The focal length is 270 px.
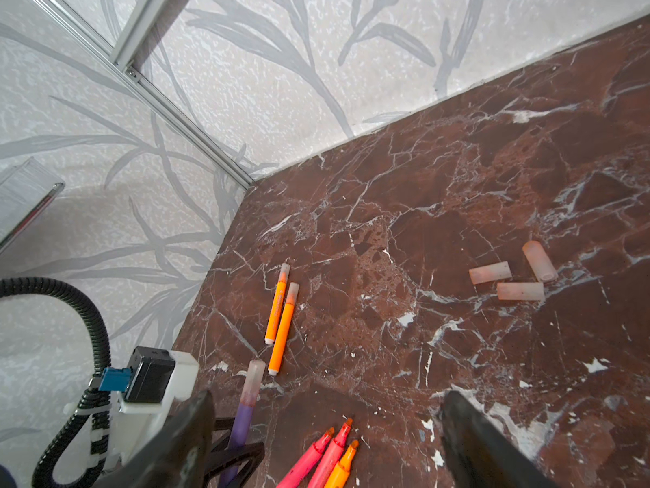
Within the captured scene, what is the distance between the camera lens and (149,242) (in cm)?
66.6

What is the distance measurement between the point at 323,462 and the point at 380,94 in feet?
1.860

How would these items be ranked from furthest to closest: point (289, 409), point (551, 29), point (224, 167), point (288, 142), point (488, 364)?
point (224, 167)
point (288, 142)
point (551, 29)
point (289, 409)
point (488, 364)

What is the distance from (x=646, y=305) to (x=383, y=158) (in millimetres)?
371

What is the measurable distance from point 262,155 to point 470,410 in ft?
2.577

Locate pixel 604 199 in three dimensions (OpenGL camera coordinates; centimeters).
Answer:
(26.6, 3.9, -26.2)

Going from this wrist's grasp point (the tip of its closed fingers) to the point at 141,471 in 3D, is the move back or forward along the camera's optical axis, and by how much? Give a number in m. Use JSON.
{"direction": "back", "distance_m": 0.034}

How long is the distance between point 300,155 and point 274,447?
0.601 meters

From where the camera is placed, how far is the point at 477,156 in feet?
1.231

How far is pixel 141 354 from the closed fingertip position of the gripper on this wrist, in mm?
182

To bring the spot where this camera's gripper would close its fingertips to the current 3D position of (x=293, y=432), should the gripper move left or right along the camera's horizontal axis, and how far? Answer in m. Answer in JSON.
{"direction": "left", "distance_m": 0.038}

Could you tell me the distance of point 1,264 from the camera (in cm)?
48.5

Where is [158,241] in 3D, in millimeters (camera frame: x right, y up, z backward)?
(-414, 6, -681)

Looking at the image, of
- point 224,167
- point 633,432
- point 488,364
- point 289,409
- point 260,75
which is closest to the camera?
point 633,432

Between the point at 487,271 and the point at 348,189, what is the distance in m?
0.291

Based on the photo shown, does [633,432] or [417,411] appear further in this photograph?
[417,411]

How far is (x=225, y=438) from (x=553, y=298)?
1.108 ft

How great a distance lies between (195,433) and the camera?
0.078 m

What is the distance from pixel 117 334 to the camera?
1.973 feet

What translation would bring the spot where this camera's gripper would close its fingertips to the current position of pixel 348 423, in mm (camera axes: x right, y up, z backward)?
(27, -128, -197)

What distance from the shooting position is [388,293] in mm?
351

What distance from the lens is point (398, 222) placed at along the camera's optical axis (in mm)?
401

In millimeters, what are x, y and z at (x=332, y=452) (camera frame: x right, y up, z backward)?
(7, -201, -282)

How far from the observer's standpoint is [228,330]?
52.1 centimetres

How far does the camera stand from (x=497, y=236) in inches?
11.99

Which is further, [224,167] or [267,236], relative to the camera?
[224,167]

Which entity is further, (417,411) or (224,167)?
(224,167)
